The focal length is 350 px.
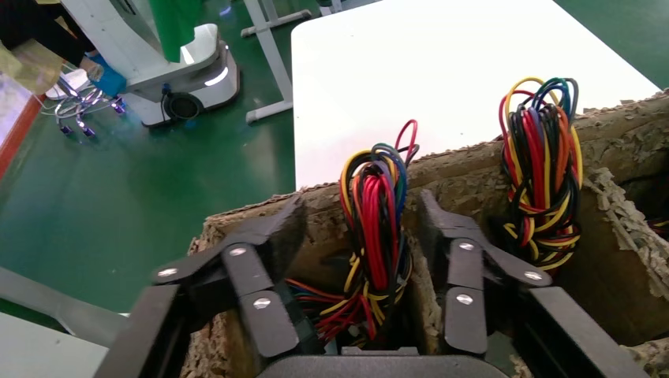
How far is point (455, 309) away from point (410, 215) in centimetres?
10.4

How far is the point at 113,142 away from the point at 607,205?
7.750 ft

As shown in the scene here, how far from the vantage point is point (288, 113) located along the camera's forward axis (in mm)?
1680

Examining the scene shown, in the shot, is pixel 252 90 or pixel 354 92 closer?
pixel 354 92

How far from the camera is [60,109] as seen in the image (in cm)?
232.9

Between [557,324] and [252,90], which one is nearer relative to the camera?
[557,324]

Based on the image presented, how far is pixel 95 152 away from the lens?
1.996 m

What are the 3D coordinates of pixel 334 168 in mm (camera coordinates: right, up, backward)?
(-4, 41, -585)

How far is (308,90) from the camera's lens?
0.743 m

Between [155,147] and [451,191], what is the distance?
1.976 meters

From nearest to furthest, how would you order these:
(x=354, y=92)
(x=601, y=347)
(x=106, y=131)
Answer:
(x=601, y=347)
(x=354, y=92)
(x=106, y=131)

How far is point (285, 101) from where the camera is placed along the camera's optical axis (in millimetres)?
1626

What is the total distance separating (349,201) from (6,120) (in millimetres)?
3022

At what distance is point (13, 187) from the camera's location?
2042 millimetres

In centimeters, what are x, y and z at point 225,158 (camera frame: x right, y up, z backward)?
(-52.7, 16.1, -162.0)

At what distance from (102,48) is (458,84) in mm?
1659

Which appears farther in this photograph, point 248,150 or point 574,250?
point 248,150

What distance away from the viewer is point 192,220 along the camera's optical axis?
1.443m

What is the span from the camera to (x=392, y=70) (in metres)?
0.706

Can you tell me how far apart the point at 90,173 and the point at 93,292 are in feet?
2.681

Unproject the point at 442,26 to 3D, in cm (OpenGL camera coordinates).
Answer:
(23.1, 36.7, -75.4)

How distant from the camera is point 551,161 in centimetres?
13.8

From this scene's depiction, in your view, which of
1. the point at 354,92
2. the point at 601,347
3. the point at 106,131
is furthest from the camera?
the point at 106,131
